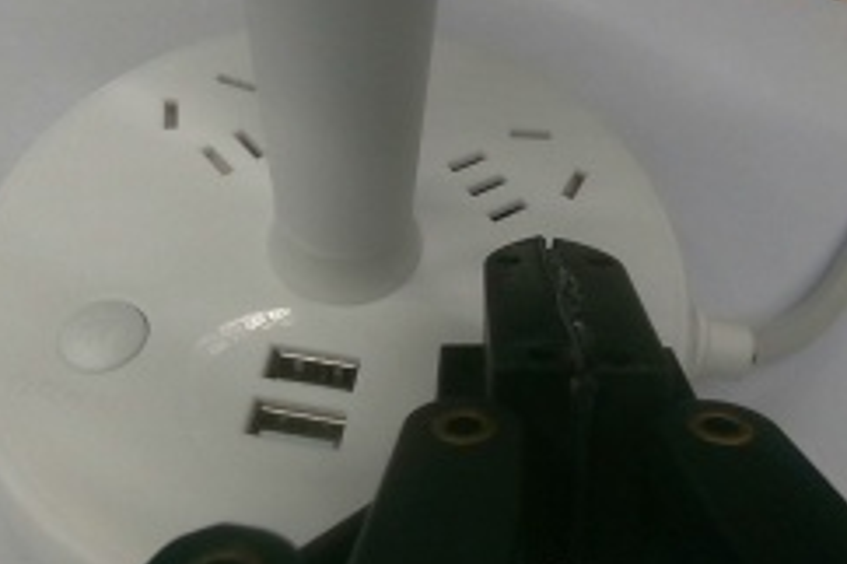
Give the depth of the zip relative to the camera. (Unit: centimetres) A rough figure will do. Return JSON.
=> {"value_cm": null}
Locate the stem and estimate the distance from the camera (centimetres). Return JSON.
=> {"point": [334, 61], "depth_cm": 8}
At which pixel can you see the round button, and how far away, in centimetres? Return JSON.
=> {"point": [103, 338], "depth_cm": 11}
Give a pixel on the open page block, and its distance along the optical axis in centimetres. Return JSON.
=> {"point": null, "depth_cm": null}
